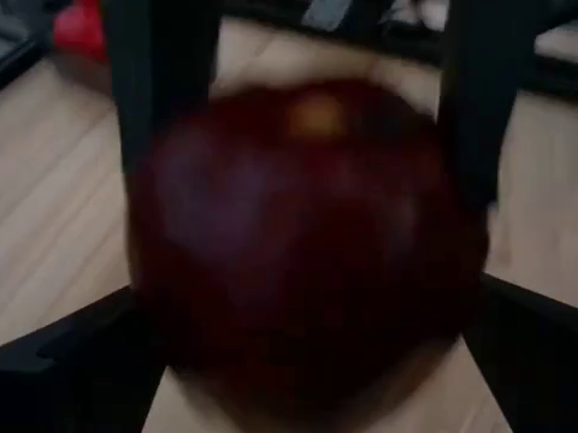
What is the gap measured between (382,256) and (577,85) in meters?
0.587

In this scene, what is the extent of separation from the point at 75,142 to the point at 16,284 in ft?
0.535

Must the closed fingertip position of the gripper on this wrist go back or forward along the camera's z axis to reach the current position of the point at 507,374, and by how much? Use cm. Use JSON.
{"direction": "back", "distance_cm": 2.4}

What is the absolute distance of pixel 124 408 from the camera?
7.6 cm

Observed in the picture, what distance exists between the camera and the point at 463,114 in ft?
0.199

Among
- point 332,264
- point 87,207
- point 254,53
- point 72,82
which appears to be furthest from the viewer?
point 254,53

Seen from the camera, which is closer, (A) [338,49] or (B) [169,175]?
(B) [169,175]

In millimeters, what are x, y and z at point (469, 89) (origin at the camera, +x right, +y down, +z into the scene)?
(28, -20, 60)

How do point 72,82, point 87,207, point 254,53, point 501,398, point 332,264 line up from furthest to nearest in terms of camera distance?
point 254,53, point 72,82, point 87,207, point 501,398, point 332,264

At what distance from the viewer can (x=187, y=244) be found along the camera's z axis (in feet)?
0.206

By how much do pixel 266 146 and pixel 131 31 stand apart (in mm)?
35

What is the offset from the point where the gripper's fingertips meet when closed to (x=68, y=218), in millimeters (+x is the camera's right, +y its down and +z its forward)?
(-211, -18, 244)

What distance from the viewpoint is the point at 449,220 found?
2.50 inches

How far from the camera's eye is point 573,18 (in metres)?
0.425

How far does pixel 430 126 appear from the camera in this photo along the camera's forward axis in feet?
0.224

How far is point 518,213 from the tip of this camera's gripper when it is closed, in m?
0.356

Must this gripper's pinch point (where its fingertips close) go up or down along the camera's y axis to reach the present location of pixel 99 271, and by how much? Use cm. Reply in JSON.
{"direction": "down", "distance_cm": 2.6}

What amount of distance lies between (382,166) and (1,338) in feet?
1.109

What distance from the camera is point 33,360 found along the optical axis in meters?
0.058

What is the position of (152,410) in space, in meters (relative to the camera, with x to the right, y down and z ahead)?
(-0.095, 0.135, 0.267)

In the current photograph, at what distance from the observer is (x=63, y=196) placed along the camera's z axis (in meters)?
0.367

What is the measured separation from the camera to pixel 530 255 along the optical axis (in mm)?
360

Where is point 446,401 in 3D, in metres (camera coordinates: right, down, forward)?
(0.115, 0.135, 0.282)

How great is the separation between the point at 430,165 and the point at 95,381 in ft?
0.221

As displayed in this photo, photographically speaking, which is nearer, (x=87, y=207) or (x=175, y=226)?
(x=175, y=226)

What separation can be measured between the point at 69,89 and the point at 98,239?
224 millimetres
